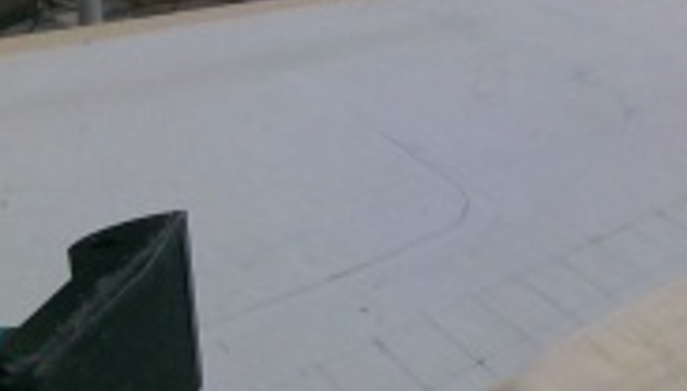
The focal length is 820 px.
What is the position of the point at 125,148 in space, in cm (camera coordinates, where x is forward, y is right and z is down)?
(33.4, -8.5, -1.8)

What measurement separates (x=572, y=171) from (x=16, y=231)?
0.693ft

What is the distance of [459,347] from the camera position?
23.9cm

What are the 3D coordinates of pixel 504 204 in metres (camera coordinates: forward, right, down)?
(0.310, 0.063, 0.004)

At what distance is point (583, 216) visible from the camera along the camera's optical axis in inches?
12.01

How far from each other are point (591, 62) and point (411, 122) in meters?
0.141

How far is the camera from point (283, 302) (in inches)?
9.98

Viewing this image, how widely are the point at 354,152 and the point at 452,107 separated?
68 millimetres

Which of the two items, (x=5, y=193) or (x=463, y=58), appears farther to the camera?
(x=463, y=58)

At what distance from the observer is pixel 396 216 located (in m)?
0.300

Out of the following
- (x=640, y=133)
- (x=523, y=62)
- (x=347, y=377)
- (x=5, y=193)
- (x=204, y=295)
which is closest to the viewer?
(x=347, y=377)

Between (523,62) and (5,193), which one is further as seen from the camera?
(523,62)

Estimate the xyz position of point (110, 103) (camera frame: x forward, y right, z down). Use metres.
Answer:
(0.369, -0.100, -0.040)

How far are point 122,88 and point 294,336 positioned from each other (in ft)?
0.615

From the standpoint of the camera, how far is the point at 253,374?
22.6cm

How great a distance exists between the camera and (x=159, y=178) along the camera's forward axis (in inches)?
12.44

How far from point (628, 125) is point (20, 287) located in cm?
26.8

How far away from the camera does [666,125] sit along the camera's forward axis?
1.239 feet

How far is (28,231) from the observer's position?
28.2 centimetres

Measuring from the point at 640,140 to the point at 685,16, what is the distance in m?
0.210

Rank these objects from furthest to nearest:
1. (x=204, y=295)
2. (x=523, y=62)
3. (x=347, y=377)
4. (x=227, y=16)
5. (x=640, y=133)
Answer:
(x=227, y=16), (x=523, y=62), (x=640, y=133), (x=204, y=295), (x=347, y=377)

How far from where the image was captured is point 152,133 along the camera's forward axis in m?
0.348
